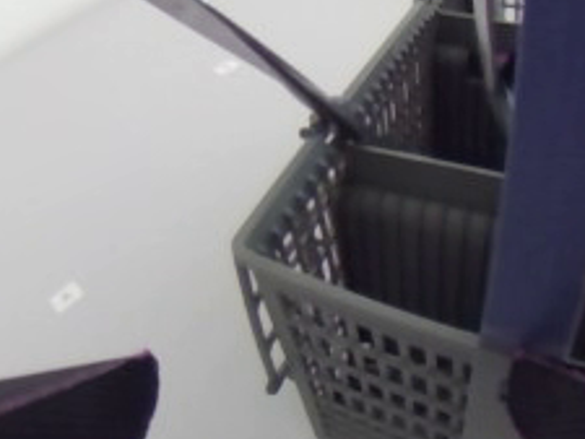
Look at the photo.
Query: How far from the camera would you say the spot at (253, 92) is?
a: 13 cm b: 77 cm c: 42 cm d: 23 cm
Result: c: 42 cm
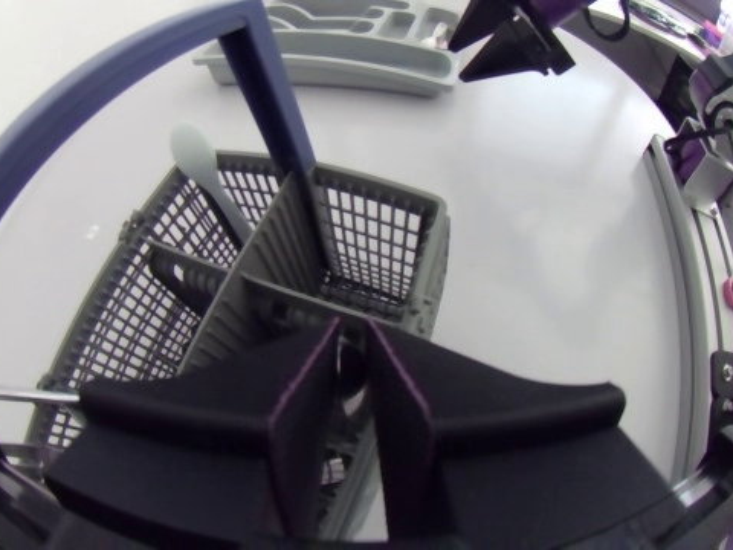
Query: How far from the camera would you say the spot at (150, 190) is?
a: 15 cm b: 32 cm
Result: b: 32 cm
